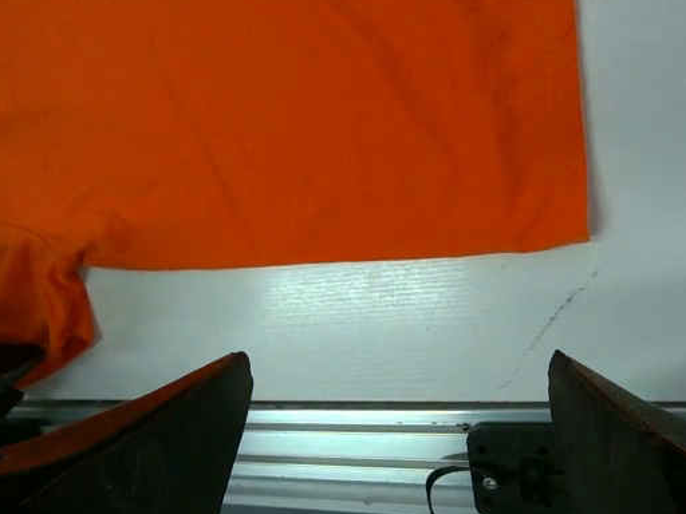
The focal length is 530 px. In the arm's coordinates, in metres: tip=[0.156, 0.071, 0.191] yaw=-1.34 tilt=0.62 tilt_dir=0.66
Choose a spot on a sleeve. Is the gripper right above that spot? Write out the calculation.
Sleeve: at (31, 291)
Where the gripper would land: (497, 241)
Error right in the picture ≈ -0.381 m
Error up in the picture ≈ -0.060 m
Picture right, in the arm's axes = (cos(yaw), sin(yaw)) = (cos(-1.34), sin(-1.34)) = (0.229, -0.973)
Picture up, in the arm's axes = (-sin(yaw), cos(yaw)) = (0.973, 0.229)
Move = error right * picture right + error up * picture up = -0.381 * (0.229, -0.973) + (-0.060) * (0.973, 0.229) = (-0.146, 0.357) m
Goal = tip + move = (0.156, 0.071) + (-0.146, 0.357) = (0.010, 0.428) m
Distance to move = sqrt((-0.146)^2 + 0.357^2) = 0.386 m
Lined up (within 0.02 m)? 0.386 >= 0.02, so no
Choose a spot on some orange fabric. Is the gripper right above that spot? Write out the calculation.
Orange fabric: at (168, 123)
Where the gripper would land: (497, 241)
Error right in the picture ≈ -0.225 m
Error up in the picture ≈ 0.069 m
Picture right, in the arm's axes = (cos(yaw), sin(yaw)) = (cos(-1.34), sin(-1.34)) = (0.229, -0.973)
Picture up, in the arm's axes = (-sin(yaw), cos(yaw)) = (0.973, 0.229)
Move = error right * picture right + error up * picture up = -0.225 * (0.229, -0.973) + 0.069 * (0.973, 0.229) = (0.016, 0.235) m
Goal = tip + move = (0.156, 0.071) + (0.016, 0.235) = (0.172, 0.306) m
Distance to move = sqrt(0.016^2 + 0.235^2) = 0.236 m
Lined up (within 0.02 m)? 0.236 >= 0.02, so no
